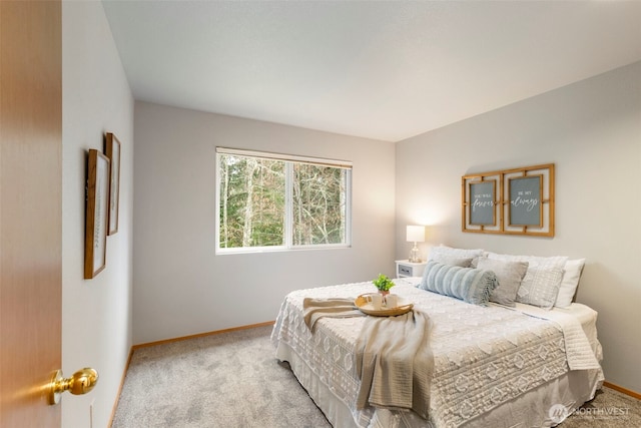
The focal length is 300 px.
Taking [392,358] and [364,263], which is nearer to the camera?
[392,358]

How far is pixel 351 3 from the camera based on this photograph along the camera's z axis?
1.67 metres

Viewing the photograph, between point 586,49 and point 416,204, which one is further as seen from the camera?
point 416,204

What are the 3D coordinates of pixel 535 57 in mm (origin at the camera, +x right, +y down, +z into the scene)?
(1599, -1163, 2217)

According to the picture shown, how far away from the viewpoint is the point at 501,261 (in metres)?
2.71

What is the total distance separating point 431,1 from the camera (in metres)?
1.65

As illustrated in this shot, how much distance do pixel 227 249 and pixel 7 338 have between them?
3204 mm

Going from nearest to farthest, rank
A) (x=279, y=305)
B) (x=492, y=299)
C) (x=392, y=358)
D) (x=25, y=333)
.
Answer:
(x=25, y=333)
(x=392, y=358)
(x=492, y=299)
(x=279, y=305)

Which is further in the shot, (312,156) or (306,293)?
(312,156)

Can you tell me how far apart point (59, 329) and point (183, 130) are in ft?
9.58

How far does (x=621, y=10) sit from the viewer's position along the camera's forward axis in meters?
1.73

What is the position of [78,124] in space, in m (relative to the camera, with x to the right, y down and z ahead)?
(-1.02, -0.38, 1.26)

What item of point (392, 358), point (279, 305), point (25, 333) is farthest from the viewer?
point (279, 305)

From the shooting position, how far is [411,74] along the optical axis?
2467mm

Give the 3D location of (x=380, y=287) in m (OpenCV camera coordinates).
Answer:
(0.49, 0.60, 2.44)

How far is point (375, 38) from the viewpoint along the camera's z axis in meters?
1.98

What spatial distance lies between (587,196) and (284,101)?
9.46 ft

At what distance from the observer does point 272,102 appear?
3.08 m

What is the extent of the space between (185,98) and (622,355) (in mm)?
4435

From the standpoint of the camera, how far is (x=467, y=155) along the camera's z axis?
3.55m

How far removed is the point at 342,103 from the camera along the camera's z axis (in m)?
3.11

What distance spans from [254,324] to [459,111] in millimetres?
3441

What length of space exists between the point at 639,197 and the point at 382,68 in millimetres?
2196
